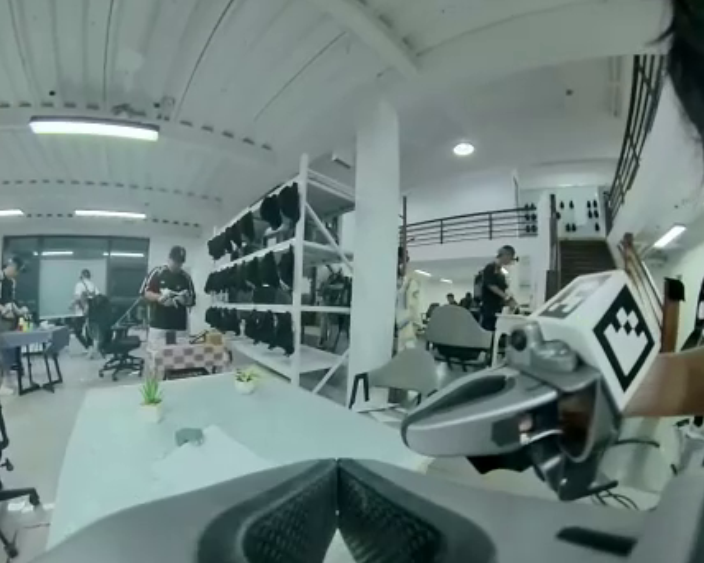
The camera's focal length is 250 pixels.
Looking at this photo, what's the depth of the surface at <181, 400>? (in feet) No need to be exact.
about 2 ft

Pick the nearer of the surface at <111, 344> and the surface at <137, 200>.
the surface at <111, 344>

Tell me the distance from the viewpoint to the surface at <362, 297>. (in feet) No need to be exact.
about 6 ft

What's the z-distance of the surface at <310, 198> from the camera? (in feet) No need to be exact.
about 6 ft

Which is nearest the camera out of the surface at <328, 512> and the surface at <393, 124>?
the surface at <328, 512>

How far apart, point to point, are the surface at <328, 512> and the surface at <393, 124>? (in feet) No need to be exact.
about 8 ft

